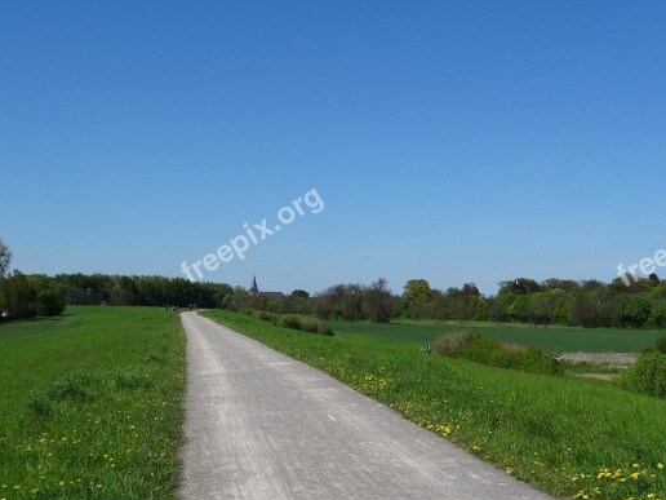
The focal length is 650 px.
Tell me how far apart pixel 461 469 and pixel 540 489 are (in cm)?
103

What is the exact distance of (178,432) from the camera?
10.0 m

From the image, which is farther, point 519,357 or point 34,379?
point 519,357

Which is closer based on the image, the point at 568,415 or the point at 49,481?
the point at 49,481

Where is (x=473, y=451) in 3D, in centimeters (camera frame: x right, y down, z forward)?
(186, 270, 868)

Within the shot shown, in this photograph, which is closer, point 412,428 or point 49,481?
point 49,481

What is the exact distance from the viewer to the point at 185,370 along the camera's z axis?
1961cm

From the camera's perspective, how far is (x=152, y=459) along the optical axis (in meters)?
7.92

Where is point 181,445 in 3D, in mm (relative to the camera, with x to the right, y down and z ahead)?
(-2201, 2836, 9156)

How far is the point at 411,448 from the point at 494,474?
1.54 m

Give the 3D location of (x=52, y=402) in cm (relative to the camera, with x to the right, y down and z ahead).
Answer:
(-536, 292, 1193)

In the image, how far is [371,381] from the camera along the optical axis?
50.0ft

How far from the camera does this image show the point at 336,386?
15362mm

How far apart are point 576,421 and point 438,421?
2066 millimetres

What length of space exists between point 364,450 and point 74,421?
491 centimetres

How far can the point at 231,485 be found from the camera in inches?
279

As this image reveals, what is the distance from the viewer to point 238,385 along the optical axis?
16015 millimetres

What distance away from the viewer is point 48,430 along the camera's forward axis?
9.75 metres

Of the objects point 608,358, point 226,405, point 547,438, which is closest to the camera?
point 547,438

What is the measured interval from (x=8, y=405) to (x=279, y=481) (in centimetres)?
812

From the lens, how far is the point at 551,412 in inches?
427

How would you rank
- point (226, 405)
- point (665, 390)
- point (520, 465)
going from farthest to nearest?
point (665, 390), point (226, 405), point (520, 465)

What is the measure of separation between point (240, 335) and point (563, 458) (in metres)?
34.3
